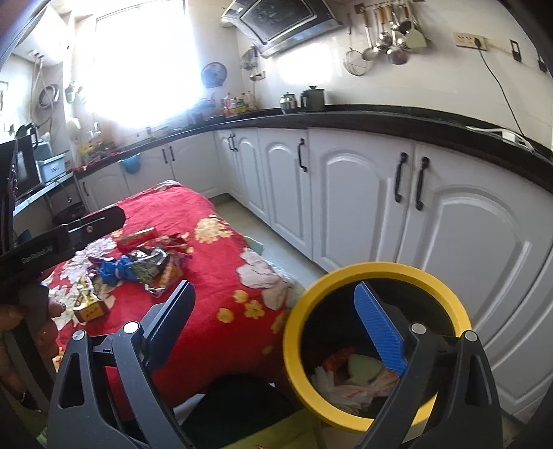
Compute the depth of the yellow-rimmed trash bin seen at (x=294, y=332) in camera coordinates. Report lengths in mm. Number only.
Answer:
250
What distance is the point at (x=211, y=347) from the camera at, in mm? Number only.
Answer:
202
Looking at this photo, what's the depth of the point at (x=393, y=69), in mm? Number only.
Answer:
705
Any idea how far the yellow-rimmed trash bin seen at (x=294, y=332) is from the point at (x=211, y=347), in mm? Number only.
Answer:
107
